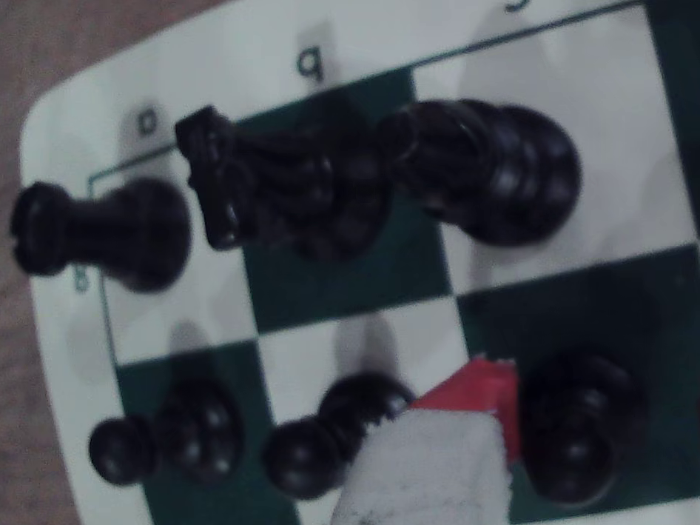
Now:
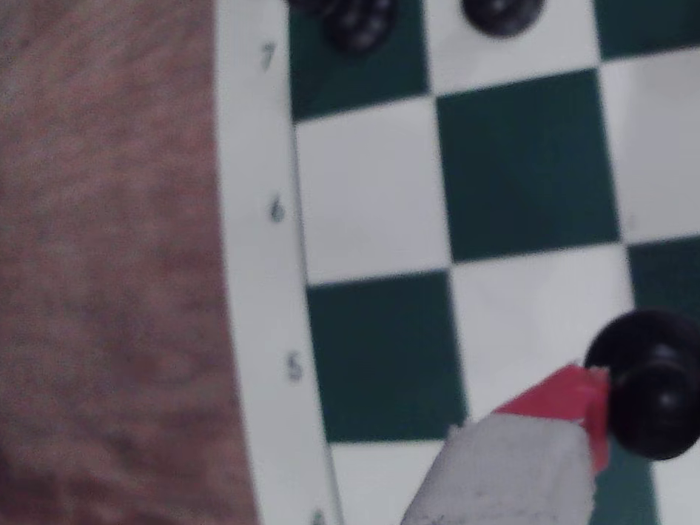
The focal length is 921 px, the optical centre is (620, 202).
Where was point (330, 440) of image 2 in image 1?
out of view
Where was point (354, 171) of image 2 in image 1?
out of view
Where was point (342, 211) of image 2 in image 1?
out of view
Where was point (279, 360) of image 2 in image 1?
out of view
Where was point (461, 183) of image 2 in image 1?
out of view
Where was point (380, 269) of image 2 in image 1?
out of view
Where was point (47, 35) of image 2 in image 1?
out of view
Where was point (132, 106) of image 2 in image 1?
[0, 476]
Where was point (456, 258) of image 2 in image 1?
out of view
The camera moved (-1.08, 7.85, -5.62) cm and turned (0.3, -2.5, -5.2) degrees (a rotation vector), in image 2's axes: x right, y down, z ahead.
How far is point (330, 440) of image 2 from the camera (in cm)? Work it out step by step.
Same point in image 1: out of view, so can't triangulate
Depth ≈ 19.3 cm
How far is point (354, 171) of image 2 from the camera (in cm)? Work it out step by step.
Same point in image 1: out of view, so can't triangulate
Depth ≈ 19.8 cm
